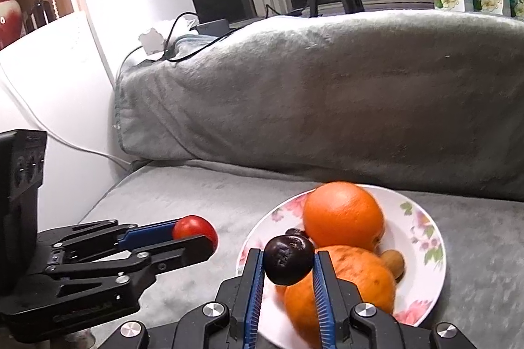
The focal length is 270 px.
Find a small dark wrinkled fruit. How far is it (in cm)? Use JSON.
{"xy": [287, 254], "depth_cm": 11.6}
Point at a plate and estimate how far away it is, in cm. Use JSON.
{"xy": [411, 232], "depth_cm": 22.5}
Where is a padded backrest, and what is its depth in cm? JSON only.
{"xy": [431, 101], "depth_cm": 22.8}
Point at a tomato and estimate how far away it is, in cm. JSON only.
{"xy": [189, 226], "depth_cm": 18.0}
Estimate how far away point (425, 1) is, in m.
0.691
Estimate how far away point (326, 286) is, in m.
0.093
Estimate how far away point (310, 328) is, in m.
0.141
